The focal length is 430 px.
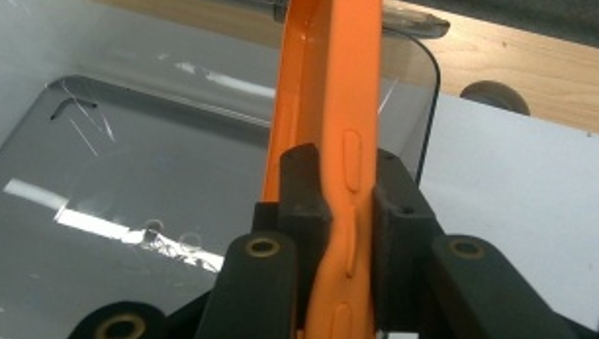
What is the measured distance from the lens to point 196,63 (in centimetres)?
28.5

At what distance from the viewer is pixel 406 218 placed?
0.240 ft

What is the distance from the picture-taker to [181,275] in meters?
0.22

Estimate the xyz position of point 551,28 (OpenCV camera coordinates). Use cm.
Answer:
(75.3, -42.2, 126.1)

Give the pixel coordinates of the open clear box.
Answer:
(30, 122)

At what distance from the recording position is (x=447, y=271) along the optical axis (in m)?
0.07

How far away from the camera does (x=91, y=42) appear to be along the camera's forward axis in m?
0.29

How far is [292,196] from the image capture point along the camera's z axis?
3.21 inches

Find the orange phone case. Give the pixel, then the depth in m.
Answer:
[343,93], 0.089 m

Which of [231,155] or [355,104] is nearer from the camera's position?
[355,104]

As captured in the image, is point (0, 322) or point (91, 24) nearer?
point (0, 322)

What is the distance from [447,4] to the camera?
4.214 ft

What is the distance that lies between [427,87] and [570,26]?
1.41 metres

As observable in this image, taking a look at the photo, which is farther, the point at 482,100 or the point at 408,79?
the point at 482,100

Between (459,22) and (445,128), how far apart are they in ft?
0.40

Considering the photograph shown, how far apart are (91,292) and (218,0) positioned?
0.517ft

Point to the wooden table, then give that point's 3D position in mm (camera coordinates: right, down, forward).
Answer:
(566, 93), at (196, -56, 311)

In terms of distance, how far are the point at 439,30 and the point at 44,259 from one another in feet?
0.75

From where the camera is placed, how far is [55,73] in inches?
10.97

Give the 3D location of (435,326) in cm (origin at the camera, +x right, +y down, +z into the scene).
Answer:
(2.2, 2.5, 7.0)
